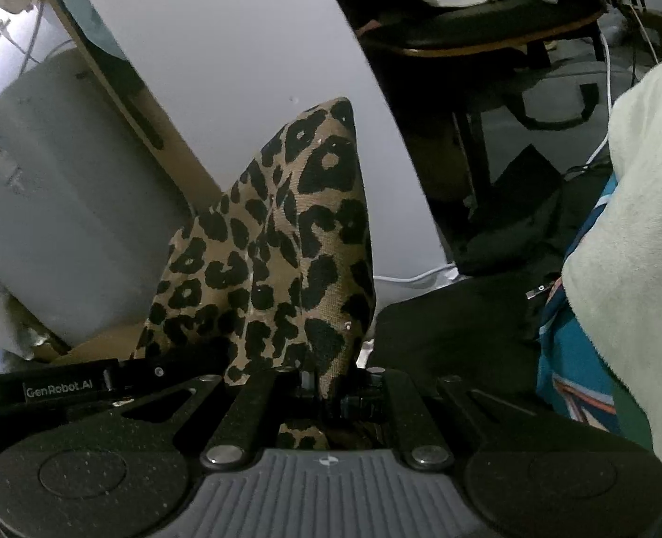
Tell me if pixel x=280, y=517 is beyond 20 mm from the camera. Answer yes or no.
yes
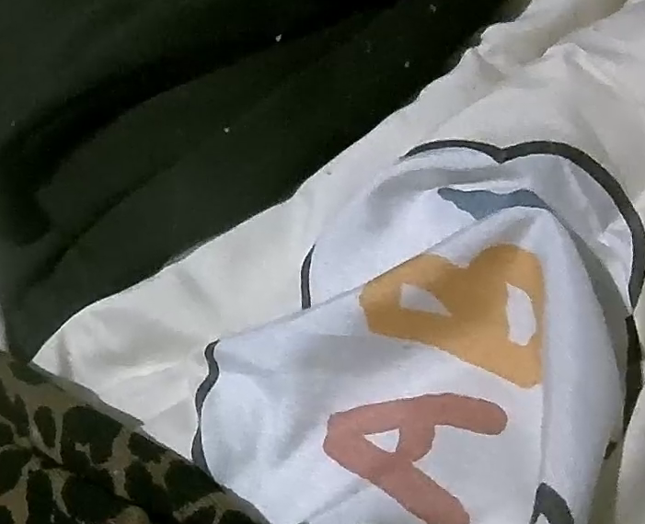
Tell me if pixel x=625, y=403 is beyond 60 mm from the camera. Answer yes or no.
yes
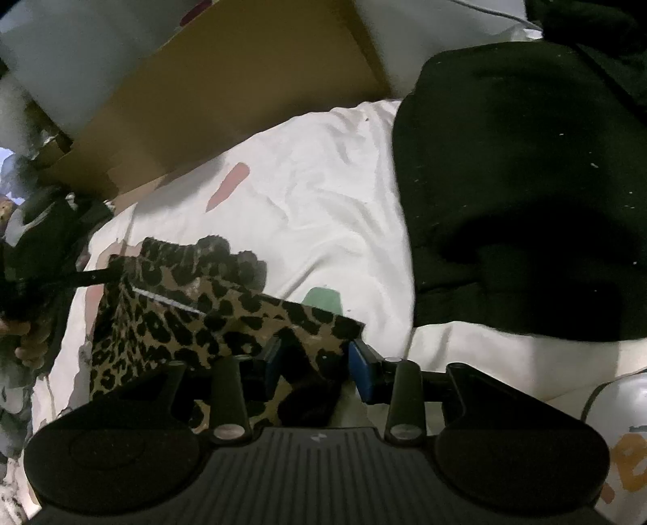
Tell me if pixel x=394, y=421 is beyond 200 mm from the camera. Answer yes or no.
no
